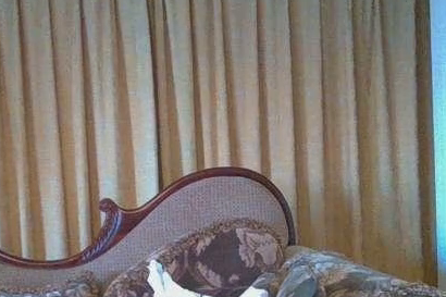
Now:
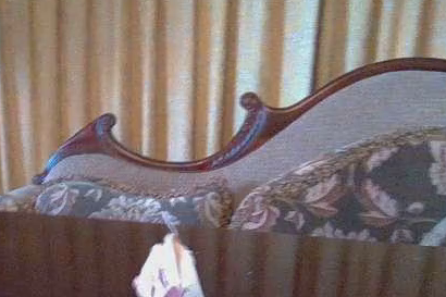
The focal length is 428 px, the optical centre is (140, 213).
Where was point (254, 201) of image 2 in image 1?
[115, 288]
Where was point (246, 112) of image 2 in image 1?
[105, 214]
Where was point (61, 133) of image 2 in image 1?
out of view
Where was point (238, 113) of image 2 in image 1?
[101, 215]
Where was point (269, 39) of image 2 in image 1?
[121, 152]
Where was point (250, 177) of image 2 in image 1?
[113, 268]
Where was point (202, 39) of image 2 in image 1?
[67, 154]
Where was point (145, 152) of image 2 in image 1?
[23, 254]
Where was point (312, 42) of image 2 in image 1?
[155, 154]
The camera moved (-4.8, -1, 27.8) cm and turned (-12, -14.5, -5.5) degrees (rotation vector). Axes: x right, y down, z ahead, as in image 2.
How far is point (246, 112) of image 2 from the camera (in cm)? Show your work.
In image 1: (105, 214)
Lens distortion: small
Without the rotation = (105, 214) rotated by (12, 14.5, 5.5) degrees = (219, 124)
Disparity in x = 219 − 246 = -27 px
Pixels from centre = 219 − 140 = 79 px
Depth = (focal length × move right − pixels from centre × move ahead) ÷ disparity = (428 × (-4.8) − 79 × 27.8) ÷ (-27) = (-2054.4 − 2196.2) ÷ (-27) = -4250.6 ÷ (-27) = 157.4 cm
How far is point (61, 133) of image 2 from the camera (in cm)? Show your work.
In image 1: out of view, so can't triangulate
Depth by eye ≈ 238.9 cm
